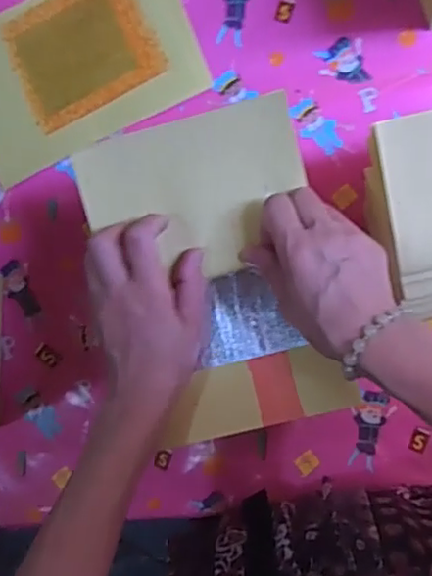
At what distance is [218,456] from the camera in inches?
24.20

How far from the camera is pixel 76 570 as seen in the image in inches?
15.27

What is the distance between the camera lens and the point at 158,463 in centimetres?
62.3

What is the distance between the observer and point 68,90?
62.9 centimetres

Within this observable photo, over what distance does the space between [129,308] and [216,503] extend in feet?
0.914

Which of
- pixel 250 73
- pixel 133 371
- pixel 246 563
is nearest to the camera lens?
pixel 133 371

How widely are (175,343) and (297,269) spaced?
99 mm

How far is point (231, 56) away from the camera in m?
0.611

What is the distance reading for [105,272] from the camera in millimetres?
429

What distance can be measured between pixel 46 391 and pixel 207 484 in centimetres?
18.9

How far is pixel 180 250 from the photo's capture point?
465mm

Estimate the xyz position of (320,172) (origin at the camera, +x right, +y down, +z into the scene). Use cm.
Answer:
(10.2, -11.1, 59.9)

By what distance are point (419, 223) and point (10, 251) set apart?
1.345ft

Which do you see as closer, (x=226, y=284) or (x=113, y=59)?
(x=226, y=284)

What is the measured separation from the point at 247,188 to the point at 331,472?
29.8cm

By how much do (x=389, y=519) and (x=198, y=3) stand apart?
50.0 centimetres

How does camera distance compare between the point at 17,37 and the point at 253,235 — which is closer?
the point at 253,235

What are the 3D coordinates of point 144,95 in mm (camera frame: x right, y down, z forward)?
(-70, -190, 617)

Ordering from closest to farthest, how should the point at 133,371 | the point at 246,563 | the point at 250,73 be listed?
the point at 133,371, the point at 246,563, the point at 250,73

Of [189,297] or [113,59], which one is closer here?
[189,297]

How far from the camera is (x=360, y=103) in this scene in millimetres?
589

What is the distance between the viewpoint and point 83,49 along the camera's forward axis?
2.047 ft

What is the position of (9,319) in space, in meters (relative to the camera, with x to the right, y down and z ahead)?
(-0.214, 0.033, 0.649)
